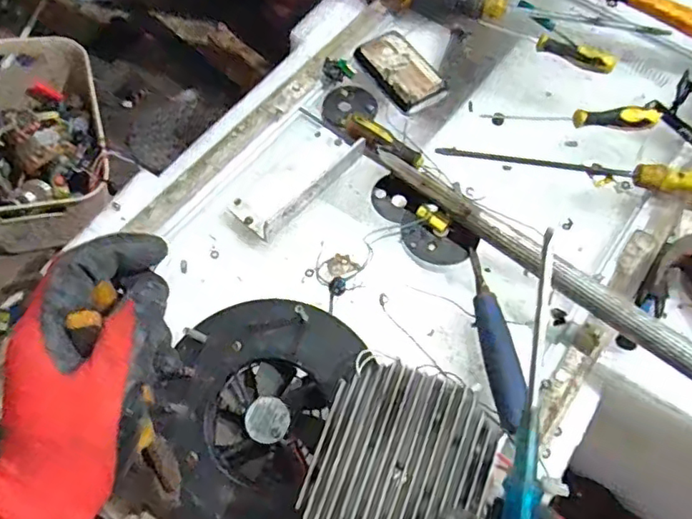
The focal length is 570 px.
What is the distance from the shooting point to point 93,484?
0.269 m

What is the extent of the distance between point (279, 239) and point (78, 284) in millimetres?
243

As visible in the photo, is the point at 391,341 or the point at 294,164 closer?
the point at 391,341

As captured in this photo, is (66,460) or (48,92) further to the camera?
(48,92)

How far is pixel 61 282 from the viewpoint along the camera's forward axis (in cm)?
27.7

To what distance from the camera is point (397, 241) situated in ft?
1.698

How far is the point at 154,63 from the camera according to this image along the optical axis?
3.483 ft

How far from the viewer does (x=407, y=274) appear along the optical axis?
50.4cm

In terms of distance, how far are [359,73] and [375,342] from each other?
0.956 feet

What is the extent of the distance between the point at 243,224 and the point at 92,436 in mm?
283

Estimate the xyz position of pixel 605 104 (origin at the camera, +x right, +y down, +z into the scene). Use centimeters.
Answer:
(28.0, -16.8, 61.8)

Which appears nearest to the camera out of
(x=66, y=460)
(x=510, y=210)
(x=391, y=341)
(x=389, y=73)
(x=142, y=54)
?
(x=66, y=460)

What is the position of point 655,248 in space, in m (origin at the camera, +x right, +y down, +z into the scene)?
(0.286, -0.010, 0.531)

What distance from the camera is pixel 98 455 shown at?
26.5 centimetres

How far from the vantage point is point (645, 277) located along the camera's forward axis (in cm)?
51.3

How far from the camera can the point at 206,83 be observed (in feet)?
3.496

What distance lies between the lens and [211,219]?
1.713 feet

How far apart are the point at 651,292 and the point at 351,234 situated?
0.281 meters

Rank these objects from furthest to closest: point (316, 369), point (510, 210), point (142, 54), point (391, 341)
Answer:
point (142, 54) → point (510, 210) → point (391, 341) → point (316, 369)

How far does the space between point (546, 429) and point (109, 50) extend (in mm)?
1004

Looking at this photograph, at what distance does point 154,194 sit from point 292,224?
0.465ft

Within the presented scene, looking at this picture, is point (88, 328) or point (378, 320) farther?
point (378, 320)

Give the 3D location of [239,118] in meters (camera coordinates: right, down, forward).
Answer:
(-0.112, -0.148, 0.594)
